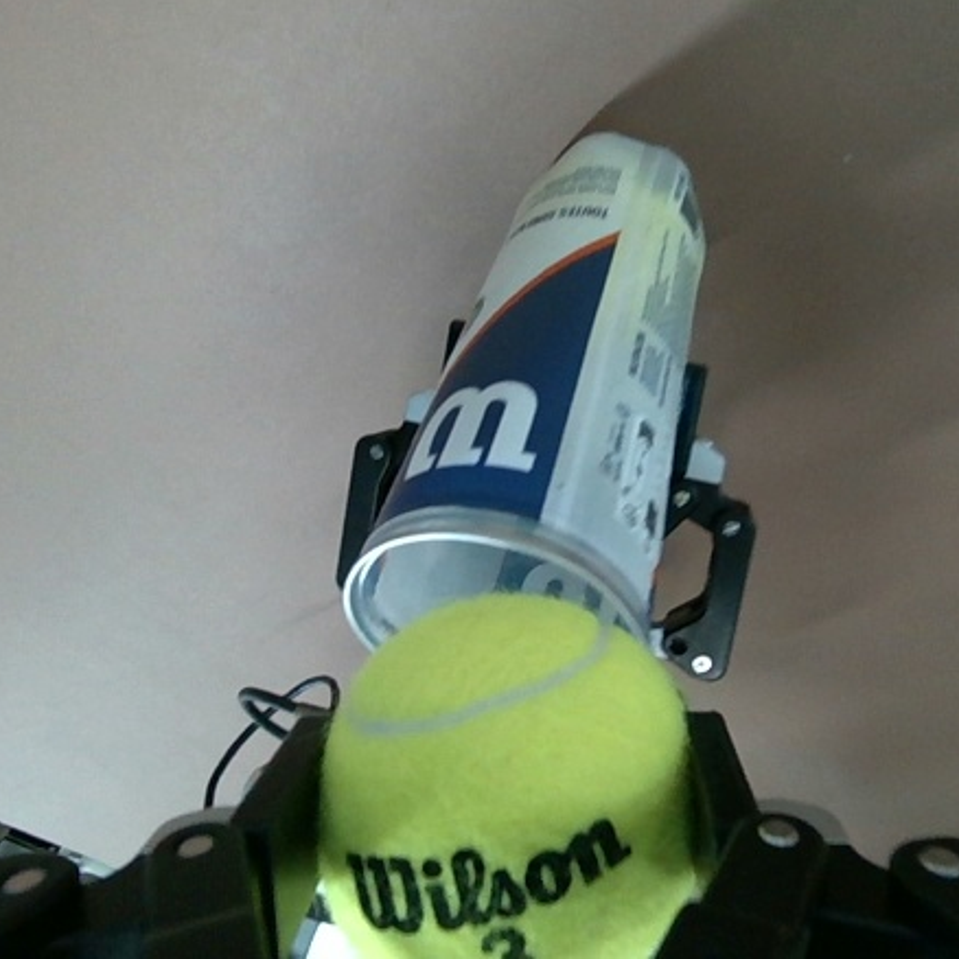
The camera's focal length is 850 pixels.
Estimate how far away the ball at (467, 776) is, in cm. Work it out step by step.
Real span ≈ 5.8 cm
Edges: (325, 776), (688, 776)
Span in the image = 688 - 325 = 363 px
Depth = focal length · real span / span in the image = 850 · 5.8 / 363 = 13.6 cm
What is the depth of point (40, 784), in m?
0.986
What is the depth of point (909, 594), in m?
0.493
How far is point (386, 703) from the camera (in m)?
0.134
